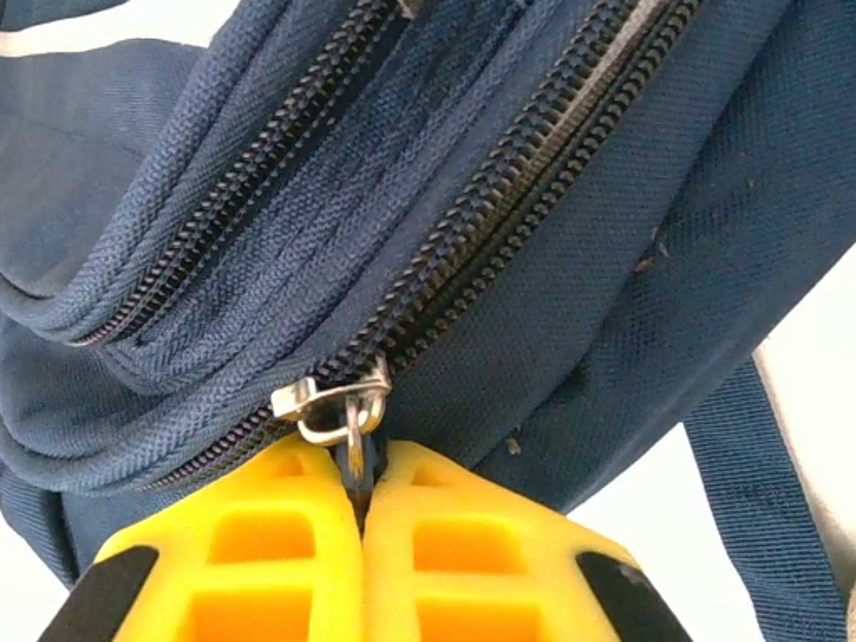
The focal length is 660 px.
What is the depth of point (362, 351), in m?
0.082
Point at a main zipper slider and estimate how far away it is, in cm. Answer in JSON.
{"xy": [335, 404], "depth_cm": 8.3}
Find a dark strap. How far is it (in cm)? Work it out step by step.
Pixel: (763, 491)
Opposite edges: (717, 529), (805, 497)
Span in the image = sqrt((805 - 717)^2 + (529 - 497)^2) = 94 px
Actual span: about 2.4 cm
Distance from the camera = focal length * actual span / span in the image = 660 * 2.4 / 94 = 16.9 cm
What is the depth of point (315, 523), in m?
0.069
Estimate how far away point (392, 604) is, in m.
0.055
